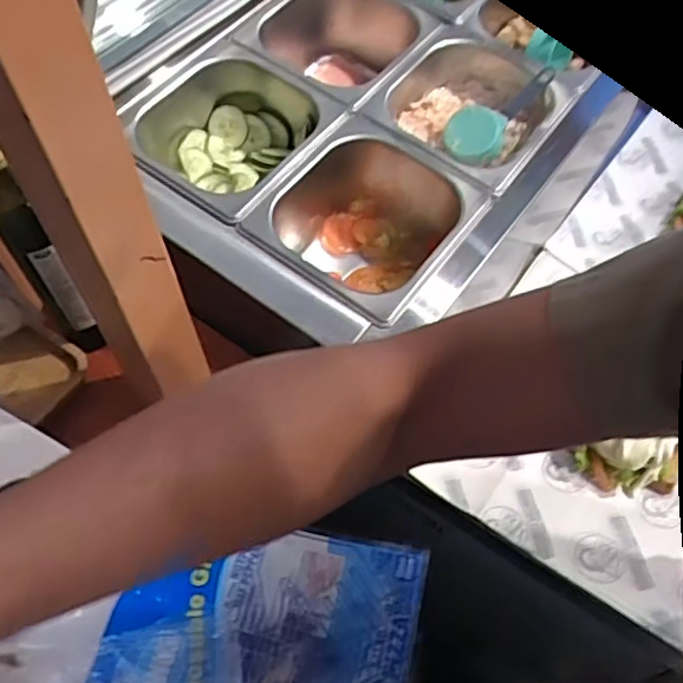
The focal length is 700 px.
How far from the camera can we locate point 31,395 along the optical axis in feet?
2.019

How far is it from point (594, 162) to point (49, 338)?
0.653 m

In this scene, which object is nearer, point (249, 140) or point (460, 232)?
point (460, 232)

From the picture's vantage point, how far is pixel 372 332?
562mm

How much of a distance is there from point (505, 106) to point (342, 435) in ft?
1.803

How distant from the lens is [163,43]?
2.162ft

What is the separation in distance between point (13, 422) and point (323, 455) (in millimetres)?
337

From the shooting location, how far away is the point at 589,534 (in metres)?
0.609

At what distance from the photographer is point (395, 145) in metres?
0.662

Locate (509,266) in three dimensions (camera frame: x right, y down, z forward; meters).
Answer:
(0.183, -0.082, 0.759)

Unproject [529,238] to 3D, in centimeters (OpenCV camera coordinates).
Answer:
(21.3, -11.7, 78.7)

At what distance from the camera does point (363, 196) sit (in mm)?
707

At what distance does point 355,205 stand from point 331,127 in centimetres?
9.4

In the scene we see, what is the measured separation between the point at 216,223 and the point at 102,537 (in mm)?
410

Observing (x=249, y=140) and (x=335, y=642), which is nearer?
(x=335, y=642)

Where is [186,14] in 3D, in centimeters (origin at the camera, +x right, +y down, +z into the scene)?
(-15.0, -31.5, 67.3)

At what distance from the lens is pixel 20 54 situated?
36.5cm

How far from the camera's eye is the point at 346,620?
0.509m

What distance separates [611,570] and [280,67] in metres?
0.559

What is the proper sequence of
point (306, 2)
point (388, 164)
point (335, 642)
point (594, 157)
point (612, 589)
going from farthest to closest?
point (594, 157) > point (306, 2) > point (388, 164) > point (612, 589) > point (335, 642)

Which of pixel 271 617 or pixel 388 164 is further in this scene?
pixel 388 164

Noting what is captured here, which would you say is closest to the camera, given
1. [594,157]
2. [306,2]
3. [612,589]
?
[612,589]

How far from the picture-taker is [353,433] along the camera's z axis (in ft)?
0.980
